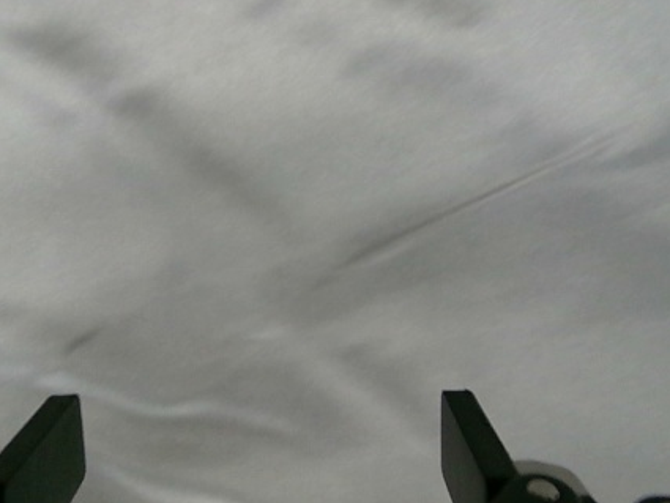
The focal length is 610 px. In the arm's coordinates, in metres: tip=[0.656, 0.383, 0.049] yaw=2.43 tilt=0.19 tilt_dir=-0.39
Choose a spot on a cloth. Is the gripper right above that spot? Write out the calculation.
Cloth: pixel (254, 125)
Spot straight below the gripper: (296, 327)
Error right in the picture: about -0.013 m
Error up in the picture: about 0.070 m
Picture right, in the arm's axes = (cos(yaw), sin(yaw)) = (cos(2.43), sin(2.43)) = (-0.757, 0.653)
Picture up, in the arm's axes = (-sin(yaw), cos(yaw)) = (-0.653, -0.757)
Move = error right * picture right + error up * picture up = -0.013 * (-0.757, 0.653) + 0.070 * (-0.653, -0.757) = (-0.036, -0.061) m
Goal = tip + move = (0.656, 0.383) + (-0.036, -0.061) = (0.620, 0.322) m
Distance to move = sqrt((-0.036)^2 + (-0.061)^2) = 0.071 m
Lined up (within 0.02 m)? 0.071 >= 0.02, so no
